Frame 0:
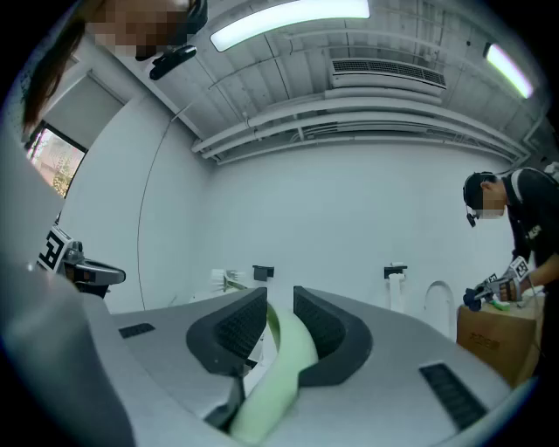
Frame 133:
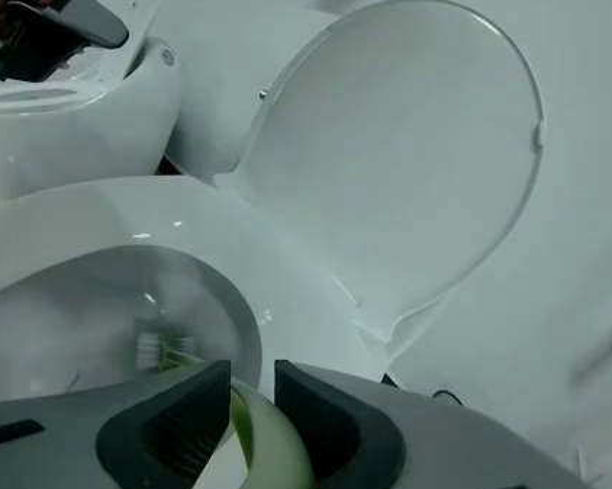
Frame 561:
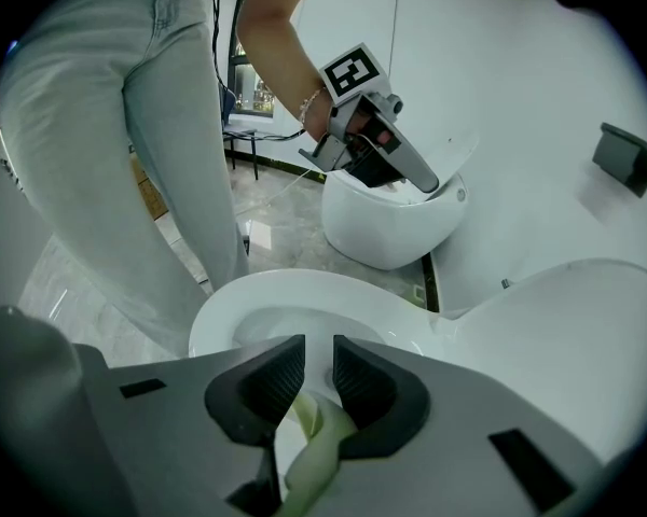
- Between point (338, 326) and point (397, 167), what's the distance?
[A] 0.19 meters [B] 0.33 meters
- B
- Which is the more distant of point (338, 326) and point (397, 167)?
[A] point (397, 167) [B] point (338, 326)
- B
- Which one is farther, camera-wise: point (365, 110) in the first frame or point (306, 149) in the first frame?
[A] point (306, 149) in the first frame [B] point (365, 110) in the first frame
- A
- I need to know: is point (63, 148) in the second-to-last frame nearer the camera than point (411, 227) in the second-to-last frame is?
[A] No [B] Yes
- A
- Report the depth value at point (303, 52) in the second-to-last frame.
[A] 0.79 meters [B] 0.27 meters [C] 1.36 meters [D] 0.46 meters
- B
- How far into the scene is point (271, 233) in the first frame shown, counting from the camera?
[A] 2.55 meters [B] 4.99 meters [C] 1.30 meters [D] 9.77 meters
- C
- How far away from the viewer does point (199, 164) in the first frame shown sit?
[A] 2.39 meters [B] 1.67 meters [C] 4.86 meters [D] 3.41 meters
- B
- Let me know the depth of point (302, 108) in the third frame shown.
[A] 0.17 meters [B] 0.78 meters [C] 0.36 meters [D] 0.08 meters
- A
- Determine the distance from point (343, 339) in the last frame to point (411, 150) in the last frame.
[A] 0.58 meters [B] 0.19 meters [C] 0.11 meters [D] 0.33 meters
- B
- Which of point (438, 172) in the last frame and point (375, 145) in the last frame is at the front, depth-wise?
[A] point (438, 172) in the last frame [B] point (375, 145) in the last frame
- B
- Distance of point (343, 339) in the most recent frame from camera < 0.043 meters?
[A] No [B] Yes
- A
